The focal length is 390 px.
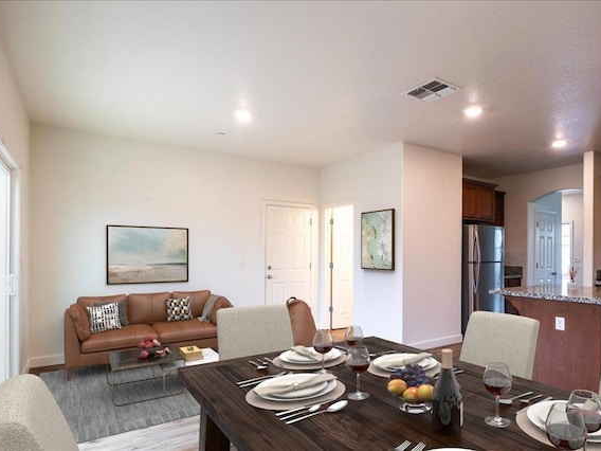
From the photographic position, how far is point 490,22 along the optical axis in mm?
2253

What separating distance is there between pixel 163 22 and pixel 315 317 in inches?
197

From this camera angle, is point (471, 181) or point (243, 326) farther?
point (471, 181)

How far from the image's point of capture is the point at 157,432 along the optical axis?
2720 millimetres

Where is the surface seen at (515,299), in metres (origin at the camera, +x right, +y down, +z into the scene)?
(1.95, 0.67, 3.47)

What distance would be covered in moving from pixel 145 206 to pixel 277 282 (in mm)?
2220

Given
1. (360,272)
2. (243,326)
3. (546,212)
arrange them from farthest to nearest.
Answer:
1. (546,212)
2. (360,272)
3. (243,326)

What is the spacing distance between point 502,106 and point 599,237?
2.93m

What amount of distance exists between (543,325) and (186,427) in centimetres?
300

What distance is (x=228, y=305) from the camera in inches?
185

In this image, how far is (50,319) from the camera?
443 centimetres

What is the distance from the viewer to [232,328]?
6.85ft

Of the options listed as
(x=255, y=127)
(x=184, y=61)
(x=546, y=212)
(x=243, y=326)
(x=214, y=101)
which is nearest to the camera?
(x=243, y=326)

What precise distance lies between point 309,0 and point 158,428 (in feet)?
9.69

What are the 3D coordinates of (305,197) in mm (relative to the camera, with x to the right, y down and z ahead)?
(81, -455, 6293)

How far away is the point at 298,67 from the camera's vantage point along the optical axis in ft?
9.42

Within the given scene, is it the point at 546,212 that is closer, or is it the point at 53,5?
the point at 53,5

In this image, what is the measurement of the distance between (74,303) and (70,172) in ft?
5.04

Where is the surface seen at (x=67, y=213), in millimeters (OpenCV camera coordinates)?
(-2727, -141, 4570)

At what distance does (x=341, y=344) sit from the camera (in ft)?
6.81

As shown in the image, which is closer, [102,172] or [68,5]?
[68,5]

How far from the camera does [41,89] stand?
3.42 meters

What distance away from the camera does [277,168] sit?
606 cm
